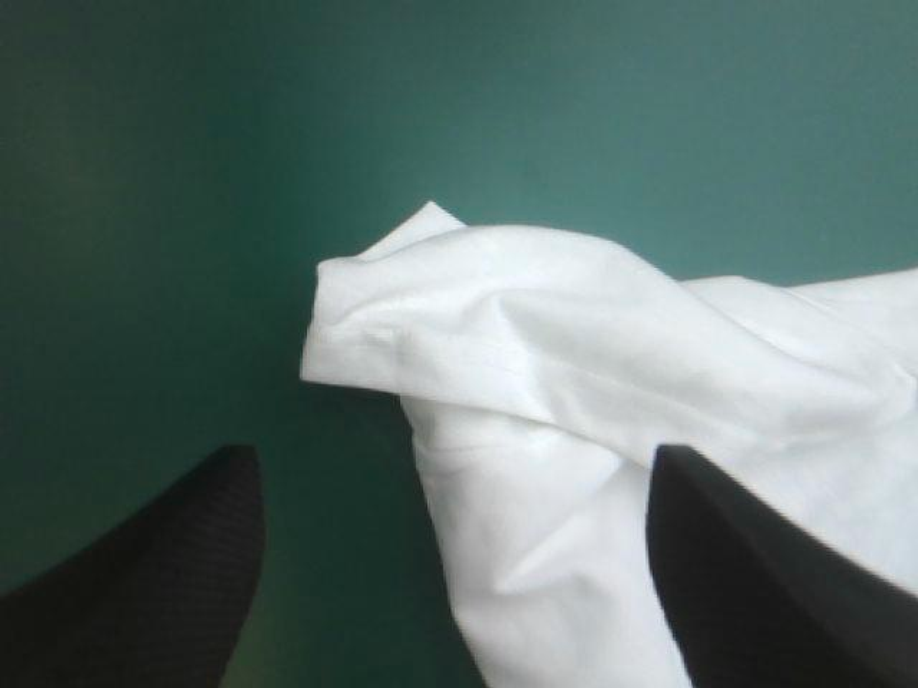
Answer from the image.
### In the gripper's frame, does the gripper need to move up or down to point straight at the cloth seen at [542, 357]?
down

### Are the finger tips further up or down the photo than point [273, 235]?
down

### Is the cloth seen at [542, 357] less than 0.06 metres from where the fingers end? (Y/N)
N

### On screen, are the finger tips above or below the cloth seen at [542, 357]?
below

